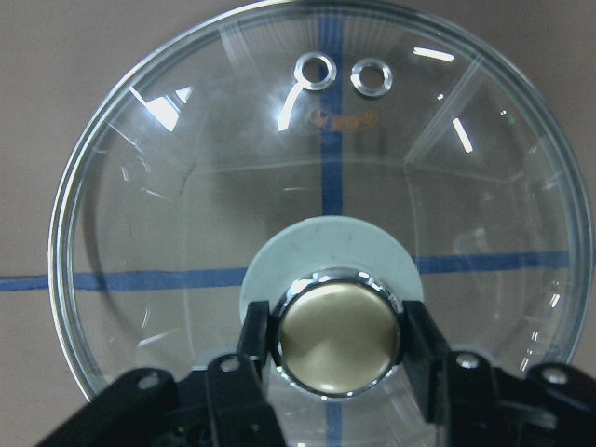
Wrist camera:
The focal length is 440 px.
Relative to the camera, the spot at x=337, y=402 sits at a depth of 25.0 centimeters.
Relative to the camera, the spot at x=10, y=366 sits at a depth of 23.3 centimeters.
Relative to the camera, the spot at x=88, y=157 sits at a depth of 20.2 centimeters.
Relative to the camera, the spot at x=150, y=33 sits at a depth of 18.7 centimeters.
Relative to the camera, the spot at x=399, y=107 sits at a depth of 20.3 centimeters.
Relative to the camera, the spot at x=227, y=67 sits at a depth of 19.3 centimeters.
